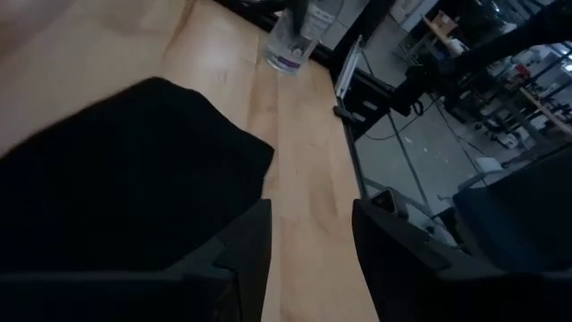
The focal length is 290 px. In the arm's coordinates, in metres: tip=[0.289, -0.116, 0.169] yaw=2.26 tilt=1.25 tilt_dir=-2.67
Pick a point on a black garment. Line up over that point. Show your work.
Black garment: pixel (117, 180)
Where the gripper would land: below the image
Error right in the image ≈ -0.085 m
Error up in the image ≈ 0.113 m
Image right, in the arm's axes = (cos(yaw), sin(yaw)) = (cos(2.26), sin(2.26)) = (-0.636, 0.772)
Image up, in the arm's axes = (-sin(yaw), cos(yaw)) = (-0.772, -0.636)
Move = error right × image right + error up × image up = -0.085 × (-0.636, 0.772) + 0.113 × (-0.772, -0.636) = (-0.033, -0.137) m
Goal = tip + move = (0.289, -0.116) + (-0.033, -0.137) = (0.256, -0.253) m
Length of the move = √((-0.033)² + (-0.137)²) = 0.141 m
Lined up to begin with (within 0.02 m)? 0.141 ≥ 0.02, so no
